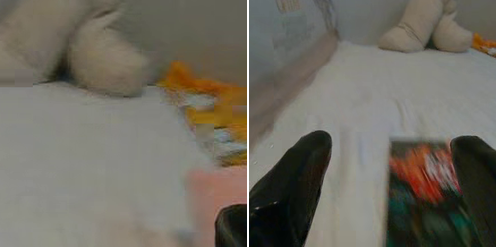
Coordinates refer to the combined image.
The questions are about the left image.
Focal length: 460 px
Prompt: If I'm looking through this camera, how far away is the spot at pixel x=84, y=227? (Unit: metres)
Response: 0.539 metres

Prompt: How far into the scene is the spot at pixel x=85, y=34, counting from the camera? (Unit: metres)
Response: 1.142 metres

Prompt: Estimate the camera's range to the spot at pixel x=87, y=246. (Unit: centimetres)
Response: 50.1 centimetres

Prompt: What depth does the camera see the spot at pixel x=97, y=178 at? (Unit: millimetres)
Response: 676 millimetres

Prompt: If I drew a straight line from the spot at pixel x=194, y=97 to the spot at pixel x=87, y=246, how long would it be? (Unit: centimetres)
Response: 77.7 centimetres

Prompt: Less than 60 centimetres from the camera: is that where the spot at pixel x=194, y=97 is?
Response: no

